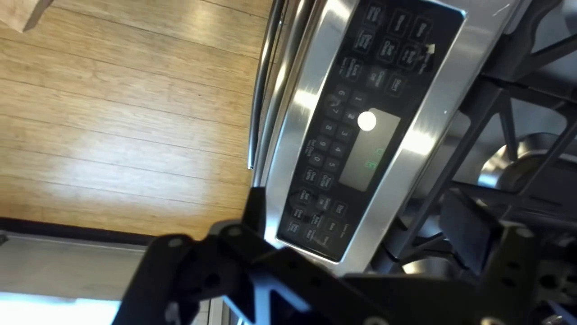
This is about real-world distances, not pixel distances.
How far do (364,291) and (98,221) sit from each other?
5.561ft

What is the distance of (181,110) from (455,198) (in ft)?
4.014

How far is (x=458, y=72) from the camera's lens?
0.935 ft

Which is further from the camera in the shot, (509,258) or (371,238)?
(371,238)

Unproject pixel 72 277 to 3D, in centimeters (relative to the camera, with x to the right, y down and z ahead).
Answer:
(-91.7, 48.0, 139.3)

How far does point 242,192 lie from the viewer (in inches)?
58.77

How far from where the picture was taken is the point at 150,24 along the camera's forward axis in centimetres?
107.6

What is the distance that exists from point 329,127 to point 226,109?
0.989 m

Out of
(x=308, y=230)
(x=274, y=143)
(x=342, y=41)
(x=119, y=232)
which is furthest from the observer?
(x=119, y=232)

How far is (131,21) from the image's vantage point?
3.496 ft

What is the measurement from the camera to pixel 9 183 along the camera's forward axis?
53.24 inches

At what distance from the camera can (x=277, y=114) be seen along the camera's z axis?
369mm

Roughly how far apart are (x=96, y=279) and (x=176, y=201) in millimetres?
460

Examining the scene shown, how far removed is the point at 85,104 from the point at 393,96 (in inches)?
48.70

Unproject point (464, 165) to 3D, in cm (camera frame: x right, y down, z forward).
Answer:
(17.2, 0.2, 32.8)

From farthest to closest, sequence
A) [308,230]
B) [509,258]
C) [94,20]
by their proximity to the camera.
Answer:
[94,20]
[308,230]
[509,258]

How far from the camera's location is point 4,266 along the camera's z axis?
1.357 m

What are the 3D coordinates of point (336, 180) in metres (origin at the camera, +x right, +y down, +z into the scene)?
(0.050, 0.018, 0.361)

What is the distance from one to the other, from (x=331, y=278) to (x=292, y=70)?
0.280 m

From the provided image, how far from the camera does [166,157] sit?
135.6cm

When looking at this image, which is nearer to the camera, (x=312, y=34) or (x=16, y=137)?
(x=312, y=34)

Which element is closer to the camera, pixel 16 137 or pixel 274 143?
pixel 274 143

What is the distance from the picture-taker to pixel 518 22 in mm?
264
